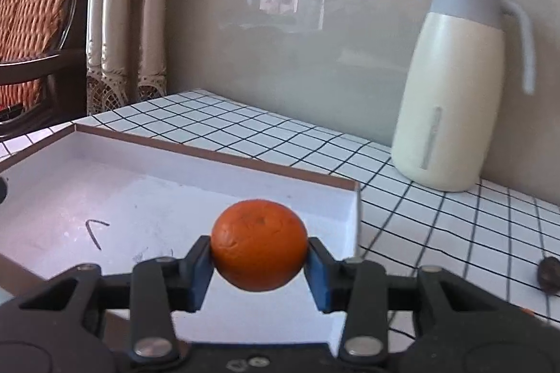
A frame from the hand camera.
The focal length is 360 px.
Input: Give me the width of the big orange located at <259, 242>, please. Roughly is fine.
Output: Something like 0.04 m.
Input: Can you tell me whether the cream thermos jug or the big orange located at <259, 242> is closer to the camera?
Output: The big orange is nearer the lens.
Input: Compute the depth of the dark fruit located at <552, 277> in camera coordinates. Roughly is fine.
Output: 0.23 m or so.
